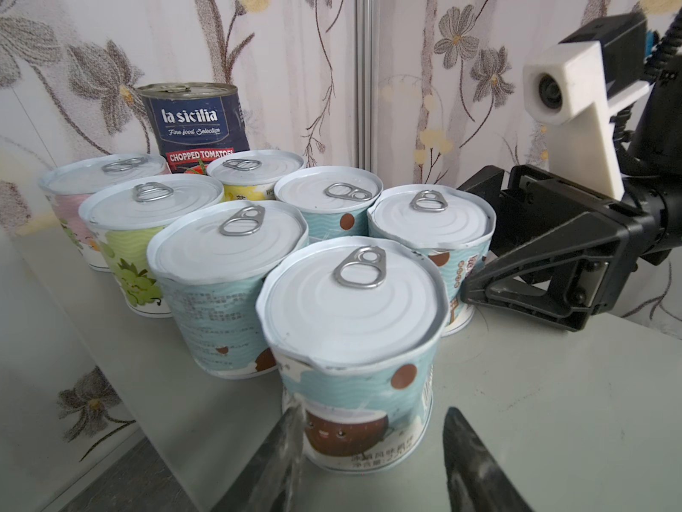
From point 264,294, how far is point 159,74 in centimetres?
44.8

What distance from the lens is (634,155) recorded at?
0.504 feet

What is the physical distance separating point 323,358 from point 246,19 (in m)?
0.574

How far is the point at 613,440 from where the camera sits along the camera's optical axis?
114mm

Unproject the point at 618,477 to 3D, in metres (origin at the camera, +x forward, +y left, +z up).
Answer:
(0.104, -0.113, -0.084)

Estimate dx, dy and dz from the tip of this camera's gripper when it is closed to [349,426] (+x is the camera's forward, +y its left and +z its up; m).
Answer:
(0.002, 0.007, -0.003)

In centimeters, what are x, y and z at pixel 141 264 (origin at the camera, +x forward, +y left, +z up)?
(17.5, 11.1, -0.4)

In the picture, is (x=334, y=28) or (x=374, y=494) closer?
(x=374, y=494)

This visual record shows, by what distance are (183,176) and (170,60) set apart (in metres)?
0.312

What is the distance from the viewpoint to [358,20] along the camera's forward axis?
65.1 centimetres

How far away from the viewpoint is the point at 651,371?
5.37 inches

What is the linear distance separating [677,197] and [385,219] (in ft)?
0.537

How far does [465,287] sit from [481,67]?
1.995 feet

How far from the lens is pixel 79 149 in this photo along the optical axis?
382mm

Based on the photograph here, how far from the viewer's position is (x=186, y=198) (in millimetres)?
194

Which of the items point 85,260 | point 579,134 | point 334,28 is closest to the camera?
point 579,134

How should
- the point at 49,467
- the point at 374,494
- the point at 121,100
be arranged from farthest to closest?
the point at 49,467, the point at 121,100, the point at 374,494

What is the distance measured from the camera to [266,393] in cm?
14.9

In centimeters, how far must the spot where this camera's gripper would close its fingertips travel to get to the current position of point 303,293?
4.8

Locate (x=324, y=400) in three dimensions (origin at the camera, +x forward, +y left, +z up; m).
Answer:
(0.091, 0.004, -0.042)

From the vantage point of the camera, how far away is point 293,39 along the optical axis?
0.557m

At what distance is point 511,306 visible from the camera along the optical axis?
0.154m

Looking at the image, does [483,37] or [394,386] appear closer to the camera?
[394,386]

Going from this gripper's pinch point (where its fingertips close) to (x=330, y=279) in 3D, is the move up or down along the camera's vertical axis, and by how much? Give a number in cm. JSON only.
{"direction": "up", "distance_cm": 4.1}

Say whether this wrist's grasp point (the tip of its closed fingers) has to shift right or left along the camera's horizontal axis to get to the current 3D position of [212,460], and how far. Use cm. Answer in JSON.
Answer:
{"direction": "left", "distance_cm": 6.3}

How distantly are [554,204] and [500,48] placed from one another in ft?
1.773

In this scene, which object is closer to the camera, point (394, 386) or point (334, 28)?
point (394, 386)
